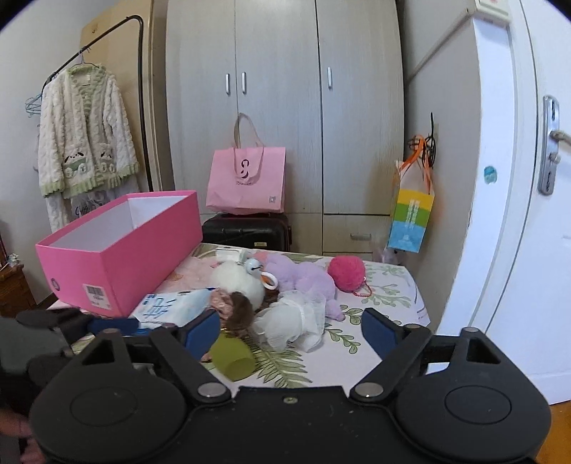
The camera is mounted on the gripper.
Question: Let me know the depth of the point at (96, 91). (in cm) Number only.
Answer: 88.1

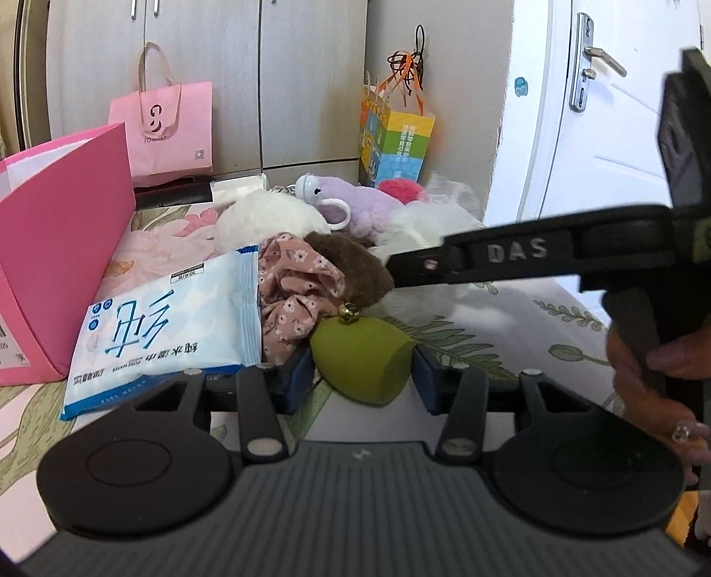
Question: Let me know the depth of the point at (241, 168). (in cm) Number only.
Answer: 99.0

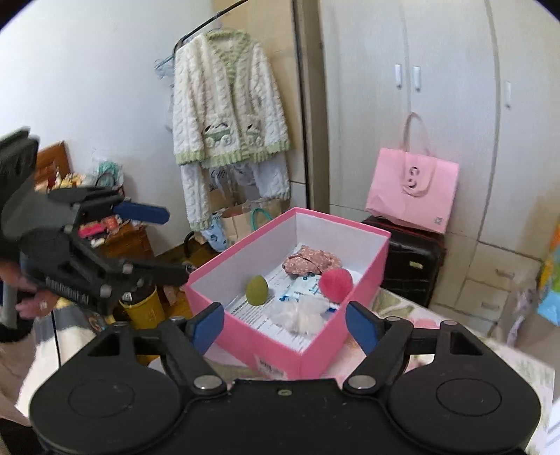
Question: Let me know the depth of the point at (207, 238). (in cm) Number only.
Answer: 155.9

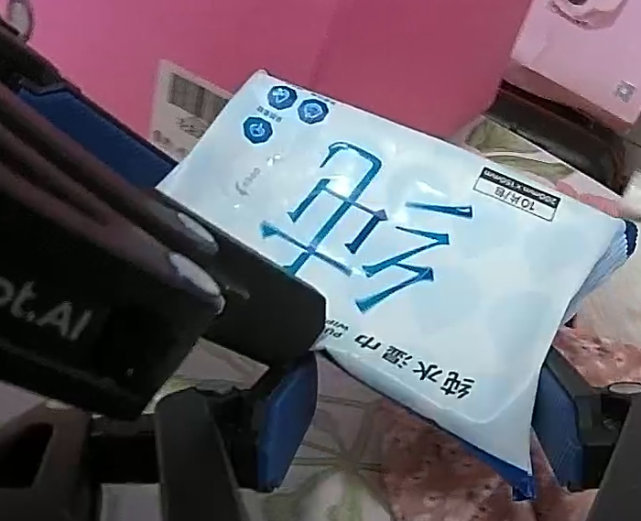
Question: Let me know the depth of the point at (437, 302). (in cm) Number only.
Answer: 14.1

